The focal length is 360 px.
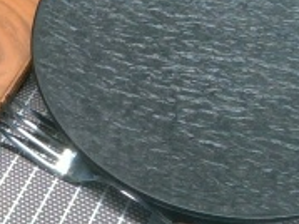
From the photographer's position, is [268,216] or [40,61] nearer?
[268,216]

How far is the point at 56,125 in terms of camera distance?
17.4 cm

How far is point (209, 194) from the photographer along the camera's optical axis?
163 mm

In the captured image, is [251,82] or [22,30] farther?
[22,30]

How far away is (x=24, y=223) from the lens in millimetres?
173

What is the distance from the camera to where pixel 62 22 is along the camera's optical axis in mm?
201

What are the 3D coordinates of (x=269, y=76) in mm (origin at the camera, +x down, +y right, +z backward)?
(-19, 63, -201)

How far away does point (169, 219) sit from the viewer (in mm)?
166

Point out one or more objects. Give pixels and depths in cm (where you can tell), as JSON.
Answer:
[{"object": "fork", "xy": [86, 166]}, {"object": "dark slate plate", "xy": [236, 52], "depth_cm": 20.7}]

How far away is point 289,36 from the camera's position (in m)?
0.213

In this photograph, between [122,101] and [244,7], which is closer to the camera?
[122,101]

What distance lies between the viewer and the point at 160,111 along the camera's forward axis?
0.187 meters

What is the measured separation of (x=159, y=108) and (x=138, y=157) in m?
0.031

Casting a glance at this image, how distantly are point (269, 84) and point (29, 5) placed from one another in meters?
0.155

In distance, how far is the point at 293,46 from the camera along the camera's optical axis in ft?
0.689

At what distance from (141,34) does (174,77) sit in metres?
0.034

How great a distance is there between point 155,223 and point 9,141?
0.287ft

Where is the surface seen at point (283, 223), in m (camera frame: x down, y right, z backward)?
(0.051, 0.061, -0.180)
